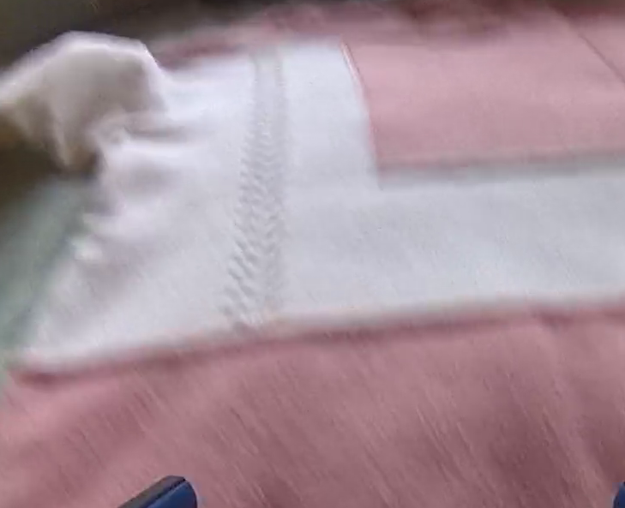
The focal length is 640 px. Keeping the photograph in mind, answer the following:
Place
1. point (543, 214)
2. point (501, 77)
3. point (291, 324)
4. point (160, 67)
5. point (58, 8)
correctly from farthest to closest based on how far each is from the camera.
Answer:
point (58, 8) → point (160, 67) → point (501, 77) → point (543, 214) → point (291, 324)

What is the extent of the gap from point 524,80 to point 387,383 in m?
0.252

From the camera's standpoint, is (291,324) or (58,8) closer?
(291,324)

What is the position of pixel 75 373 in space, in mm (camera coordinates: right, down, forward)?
(-90, 42, 226)

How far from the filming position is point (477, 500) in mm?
167

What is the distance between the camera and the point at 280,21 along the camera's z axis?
20.19 inches

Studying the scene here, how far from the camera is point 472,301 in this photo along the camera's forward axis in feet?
0.753

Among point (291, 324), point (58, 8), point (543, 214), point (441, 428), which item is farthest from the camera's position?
point (58, 8)

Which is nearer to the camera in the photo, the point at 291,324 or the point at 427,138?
the point at 291,324

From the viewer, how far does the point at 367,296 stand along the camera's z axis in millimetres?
238

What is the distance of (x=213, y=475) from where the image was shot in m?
0.184

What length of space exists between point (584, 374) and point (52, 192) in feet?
0.959

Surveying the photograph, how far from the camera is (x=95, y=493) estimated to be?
184 mm

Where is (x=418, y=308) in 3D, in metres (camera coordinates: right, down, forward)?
(0.038, 0.020, 0.229)

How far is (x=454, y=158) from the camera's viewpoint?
30.7 centimetres

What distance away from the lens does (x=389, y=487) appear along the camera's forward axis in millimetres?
175

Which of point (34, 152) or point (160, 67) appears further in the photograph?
point (160, 67)

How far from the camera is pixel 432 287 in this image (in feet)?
0.780

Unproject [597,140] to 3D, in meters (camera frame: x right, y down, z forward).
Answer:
(0.148, -0.063, 0.312)

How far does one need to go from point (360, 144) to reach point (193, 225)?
0.097 m

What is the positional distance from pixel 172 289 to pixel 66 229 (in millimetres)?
96

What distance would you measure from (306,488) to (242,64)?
338mm

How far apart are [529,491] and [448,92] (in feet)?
0.846
